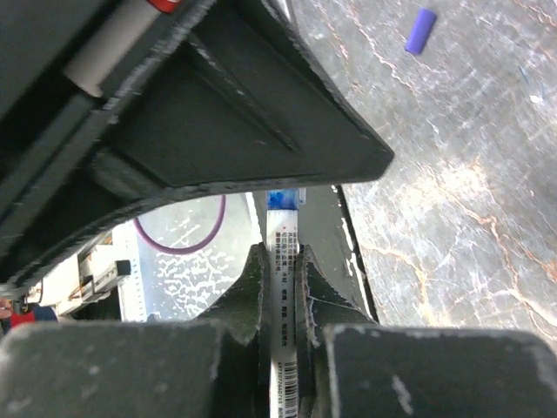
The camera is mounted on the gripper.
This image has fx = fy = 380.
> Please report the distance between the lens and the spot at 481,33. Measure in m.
0.252 metres.
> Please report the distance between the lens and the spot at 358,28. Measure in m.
0.330 metres.
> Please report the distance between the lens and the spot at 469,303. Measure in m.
0.256 metres.
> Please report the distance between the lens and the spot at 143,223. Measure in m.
0.669 metres.
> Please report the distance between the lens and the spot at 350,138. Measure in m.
0.124 metres.
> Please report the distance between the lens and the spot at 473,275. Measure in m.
0.255 metres.
